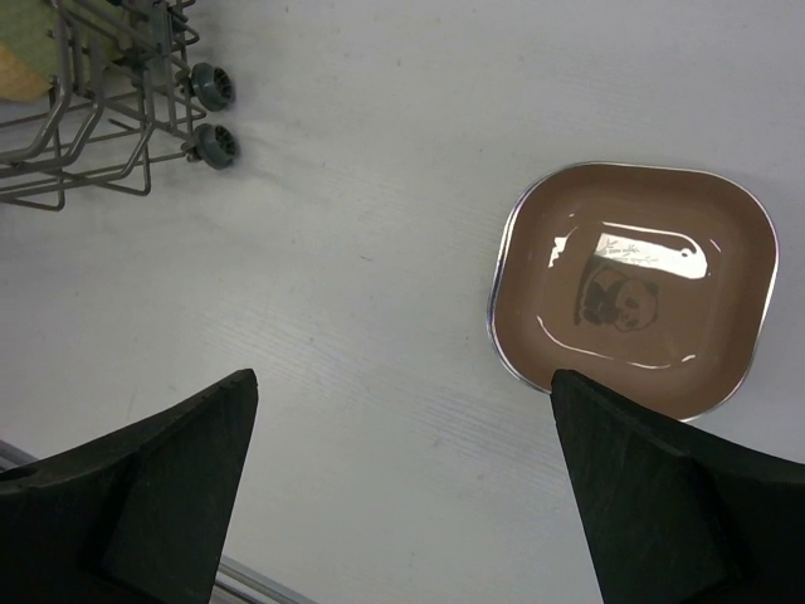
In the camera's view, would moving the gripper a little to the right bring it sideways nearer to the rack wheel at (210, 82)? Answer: no
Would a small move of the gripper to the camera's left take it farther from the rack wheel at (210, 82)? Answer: no
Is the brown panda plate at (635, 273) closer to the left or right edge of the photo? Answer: right
